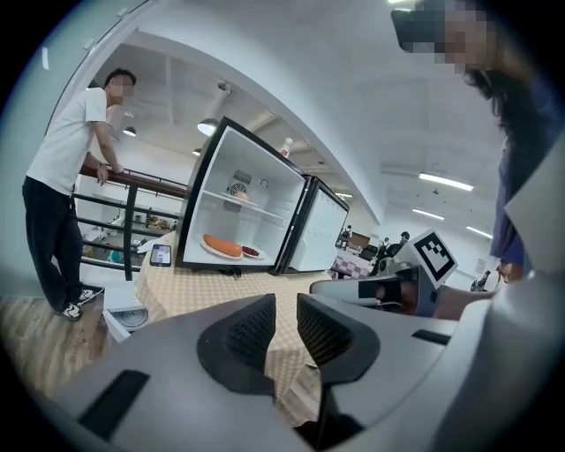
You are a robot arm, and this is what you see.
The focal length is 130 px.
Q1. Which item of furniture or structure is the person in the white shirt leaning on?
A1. The person in the white shirt is leaning on a railing.

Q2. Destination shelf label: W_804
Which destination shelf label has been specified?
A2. The specified destination shelf label is W_804.

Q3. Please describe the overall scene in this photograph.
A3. The wide-angle view shows an indoor space with a pale ceiling and hanging lamps, with dark gripper jaws in the foreground. A small appliance stands open on a table with a checkered cloth. One person in a white shirt leans on a railing at the left, and another person is partly visible at the upper right.

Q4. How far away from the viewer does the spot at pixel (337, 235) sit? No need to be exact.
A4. 83 centimeters

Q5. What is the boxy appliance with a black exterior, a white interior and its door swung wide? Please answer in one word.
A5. Refrigerator

